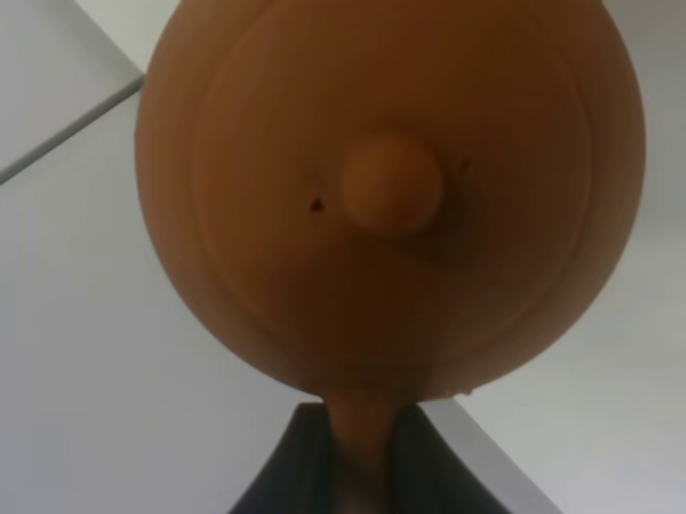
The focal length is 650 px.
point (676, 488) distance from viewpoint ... 26 cm.
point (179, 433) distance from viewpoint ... 32 cm.
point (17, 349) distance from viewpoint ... 31 cm.
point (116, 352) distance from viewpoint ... 31 cm.
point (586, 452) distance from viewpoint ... 27 cm.
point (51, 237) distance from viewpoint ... 31 cm.
